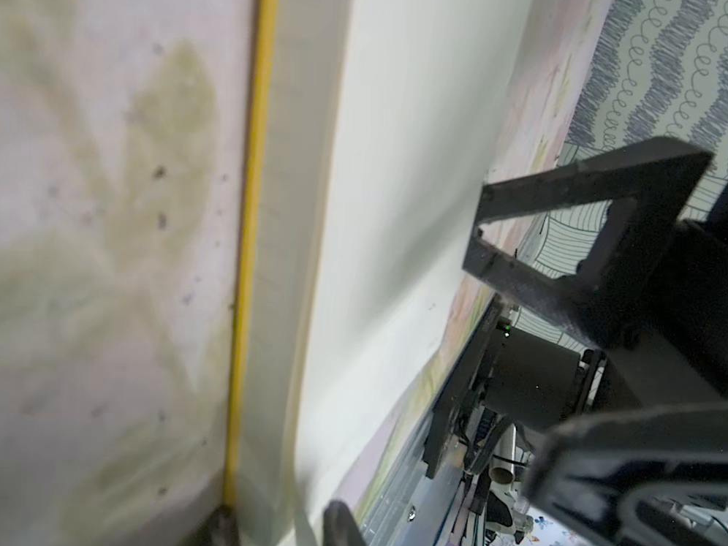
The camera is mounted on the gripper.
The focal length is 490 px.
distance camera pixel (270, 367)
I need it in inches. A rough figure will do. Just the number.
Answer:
3
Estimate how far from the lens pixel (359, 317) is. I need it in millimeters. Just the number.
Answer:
92
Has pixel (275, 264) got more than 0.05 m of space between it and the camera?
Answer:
Yes
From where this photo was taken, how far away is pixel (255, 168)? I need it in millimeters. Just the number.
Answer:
64
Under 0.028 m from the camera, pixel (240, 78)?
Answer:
No
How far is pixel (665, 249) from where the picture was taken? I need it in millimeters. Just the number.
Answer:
174
